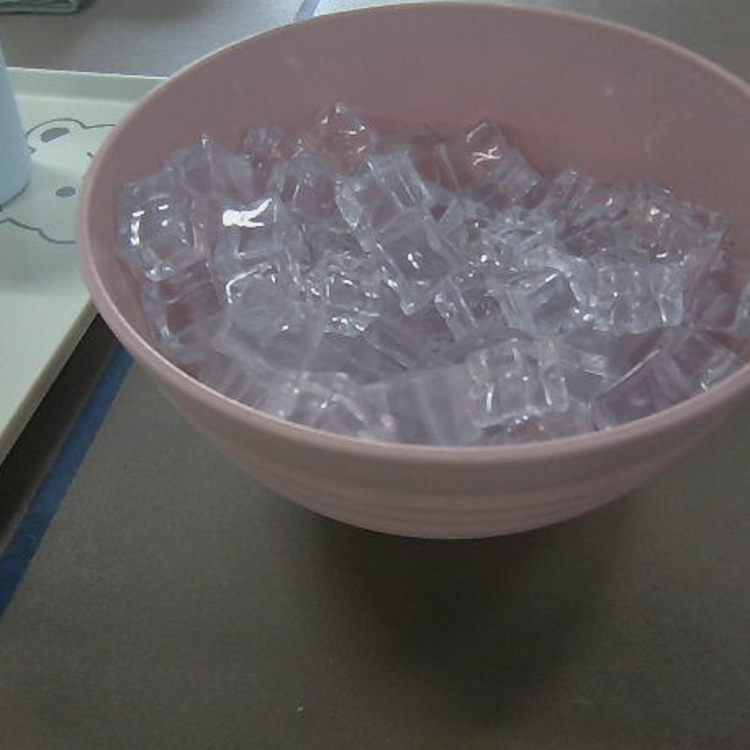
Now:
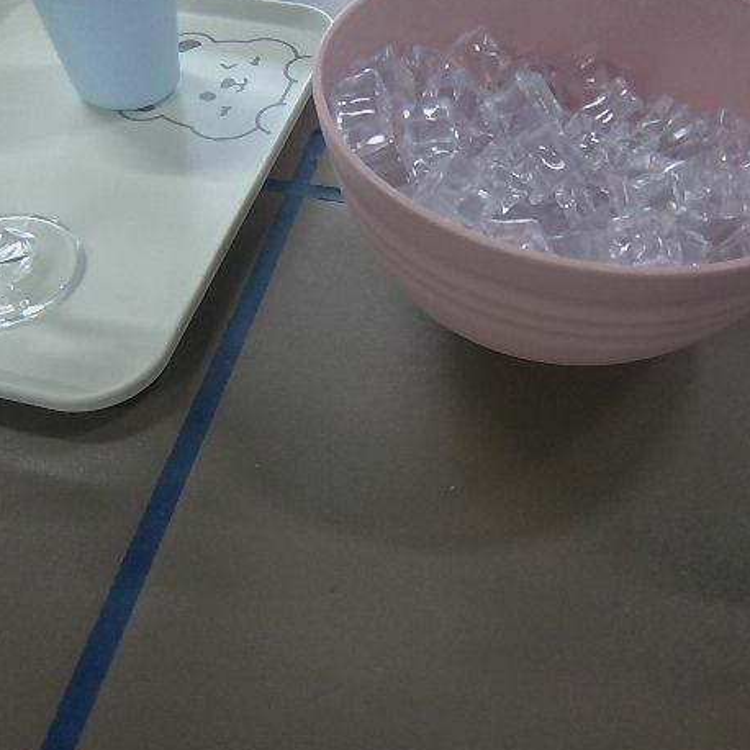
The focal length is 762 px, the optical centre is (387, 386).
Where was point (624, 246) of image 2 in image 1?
[491, 389]
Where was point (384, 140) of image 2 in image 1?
[189, 257]
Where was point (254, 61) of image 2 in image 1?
hidden
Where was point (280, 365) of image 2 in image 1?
[98, 538]
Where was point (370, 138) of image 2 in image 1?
[173, 256]
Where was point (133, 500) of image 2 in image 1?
out of view
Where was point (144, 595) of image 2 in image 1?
out of view
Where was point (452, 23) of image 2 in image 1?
[307, 96]
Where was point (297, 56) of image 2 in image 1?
hidden
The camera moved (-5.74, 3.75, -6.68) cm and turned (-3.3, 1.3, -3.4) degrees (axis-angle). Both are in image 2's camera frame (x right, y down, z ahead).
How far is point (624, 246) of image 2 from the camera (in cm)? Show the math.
Same point in image 1: (491, 389)
Lens distortion: small
Without the rotation = (491, 389) rotated by (3.3, -1.3, 3.4) degrees = (475, 351)
Disparity in x = 475 - 624 = -149 px
Pixels from centre = 475 - 387 = 88 px
Depth = (focal length * move right - pixels from centre * move ahead) / disparity = (762 * (-5.74) - 88 * (-6.68)) / (-149) = (-4373.88 - (-587.84)) / (-149) = -3786.04 / (-149) = 25.4 cm
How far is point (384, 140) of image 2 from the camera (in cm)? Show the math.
Same point in image 1: (189, 257)
Lens distortion: small
Without the rotation = (189, 257) rotated by (3.3, -1.3, 3.4) degrees = (177, 198)
Disparity in x = 177 - 384 = -207 px
Pixels from centre = 177 - 387 = -210 px
Depth = (focal length * move right - pixels from centre * move ahead) / disparity = (762 * (-5.74) - (-210) * (-6.68)) / (-207) = (-4373.88 - 1402.8) / (-207) = -5776.68 / (-207) = 27.9 cm
